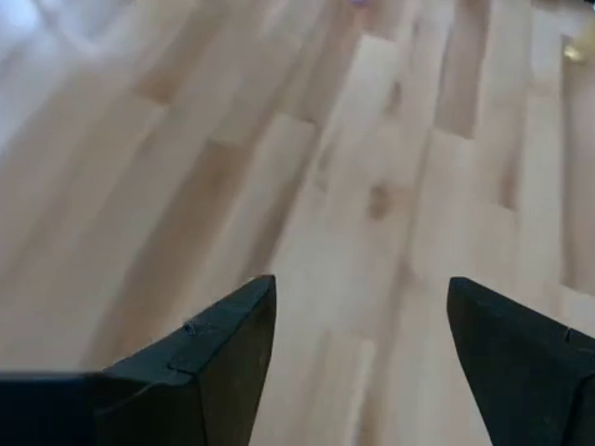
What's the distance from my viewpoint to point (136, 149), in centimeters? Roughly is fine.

33

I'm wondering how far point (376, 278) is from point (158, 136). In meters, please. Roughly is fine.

0.21

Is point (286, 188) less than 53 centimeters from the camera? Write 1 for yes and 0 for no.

1

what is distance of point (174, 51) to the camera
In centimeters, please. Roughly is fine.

38

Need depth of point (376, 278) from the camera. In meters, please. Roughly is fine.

0.29

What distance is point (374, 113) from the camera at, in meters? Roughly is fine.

0.36

